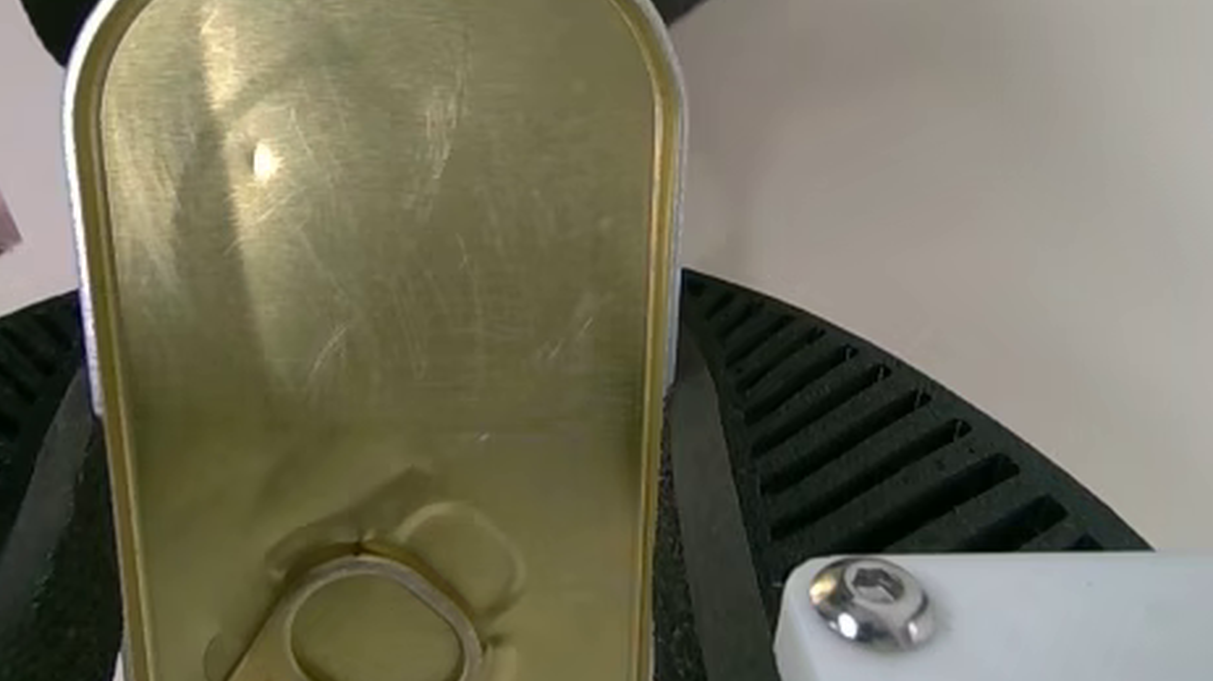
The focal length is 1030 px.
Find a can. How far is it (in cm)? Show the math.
Location: (378, 155)
Edge pixels: (95, 392), (664, 392)
Size in the image = 664 − 95 = 569 px
True size ≈ 5.3 cm
Distance = focal length × true size / size in the image = 1030 × 5.3 / 569 = 9.6 cm
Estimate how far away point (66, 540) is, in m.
0.081
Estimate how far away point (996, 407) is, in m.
0.254
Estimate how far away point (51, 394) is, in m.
0.094
